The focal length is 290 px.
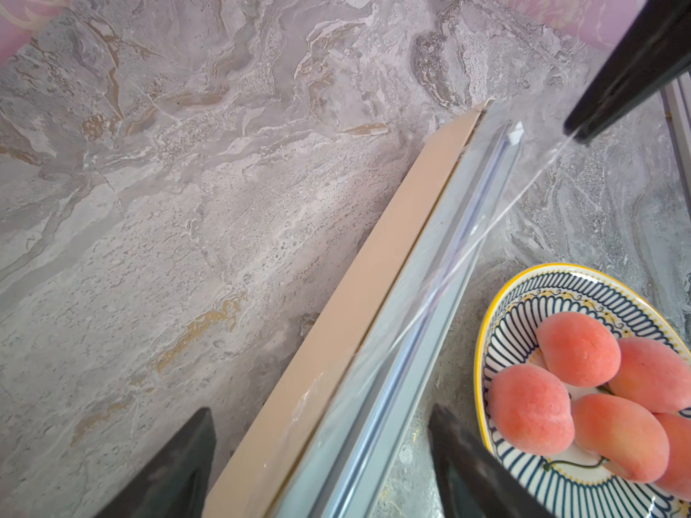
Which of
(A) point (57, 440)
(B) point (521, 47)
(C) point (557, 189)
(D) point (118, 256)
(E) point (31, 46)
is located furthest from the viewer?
(B) point (521, 47)

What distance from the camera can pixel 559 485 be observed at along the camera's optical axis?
219mm

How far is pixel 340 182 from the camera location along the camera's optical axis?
26.5 cm

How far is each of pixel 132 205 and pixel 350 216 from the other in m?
0.172

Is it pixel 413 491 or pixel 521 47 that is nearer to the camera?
pixel 413 491

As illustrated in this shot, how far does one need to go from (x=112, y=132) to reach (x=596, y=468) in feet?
1.396

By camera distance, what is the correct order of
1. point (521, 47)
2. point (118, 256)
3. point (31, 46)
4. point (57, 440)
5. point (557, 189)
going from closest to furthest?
point (57, 440) → point (118, 256) → point (31, 46) → point (557, 189) → point (521, 47)

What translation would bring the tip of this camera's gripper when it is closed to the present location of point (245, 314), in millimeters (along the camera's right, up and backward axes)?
(-65, 12, -110)

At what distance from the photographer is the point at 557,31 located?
0.457 metres

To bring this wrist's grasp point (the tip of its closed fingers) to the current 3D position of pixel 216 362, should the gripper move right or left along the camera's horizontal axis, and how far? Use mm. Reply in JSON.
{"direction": "left", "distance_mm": 80}

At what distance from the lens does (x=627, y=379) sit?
0.235 m

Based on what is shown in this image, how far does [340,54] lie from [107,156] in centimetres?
25.1

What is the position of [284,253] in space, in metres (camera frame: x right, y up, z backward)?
(-0.049, 0.004, -0.228)

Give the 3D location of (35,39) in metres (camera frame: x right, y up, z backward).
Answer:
(-0.270, 0.179, -0.228)

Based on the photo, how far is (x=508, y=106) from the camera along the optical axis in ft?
1.197

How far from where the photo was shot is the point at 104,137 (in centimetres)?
21.7

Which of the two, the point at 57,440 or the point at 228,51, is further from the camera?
the point at 228,51

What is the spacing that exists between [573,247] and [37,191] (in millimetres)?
472

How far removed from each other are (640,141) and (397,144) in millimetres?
354

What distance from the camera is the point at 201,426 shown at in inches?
3.23

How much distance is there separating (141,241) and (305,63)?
234mm

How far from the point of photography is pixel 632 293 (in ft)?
0.859

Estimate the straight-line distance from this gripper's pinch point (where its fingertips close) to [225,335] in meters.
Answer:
0.127

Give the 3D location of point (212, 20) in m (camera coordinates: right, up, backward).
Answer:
(-0.138, 0.231, -0.286)

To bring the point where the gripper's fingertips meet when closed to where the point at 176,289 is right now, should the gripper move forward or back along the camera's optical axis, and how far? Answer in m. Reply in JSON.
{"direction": "forward", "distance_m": 0.102}

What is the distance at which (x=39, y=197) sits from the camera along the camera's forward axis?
190 millimetres

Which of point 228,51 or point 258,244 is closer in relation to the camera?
point 258,244
